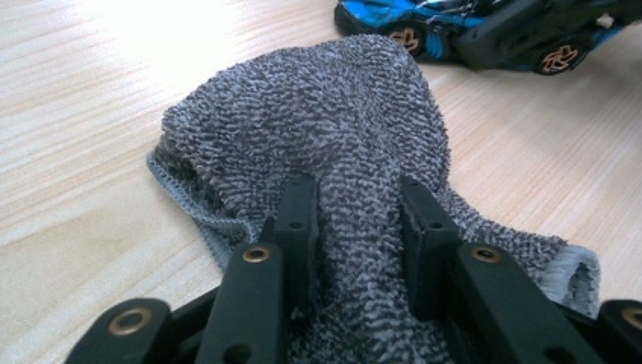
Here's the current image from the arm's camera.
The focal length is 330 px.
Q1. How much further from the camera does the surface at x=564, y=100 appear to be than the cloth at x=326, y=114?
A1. about 3.3 in

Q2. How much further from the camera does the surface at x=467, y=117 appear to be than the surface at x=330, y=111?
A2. about 2.7 in

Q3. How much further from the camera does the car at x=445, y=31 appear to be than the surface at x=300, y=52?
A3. about 2.7 in

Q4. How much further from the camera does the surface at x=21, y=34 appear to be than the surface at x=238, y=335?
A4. about 4.5 in

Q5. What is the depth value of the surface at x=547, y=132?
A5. about 6.3 in

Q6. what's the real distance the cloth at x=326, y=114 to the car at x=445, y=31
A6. about 4.6 in

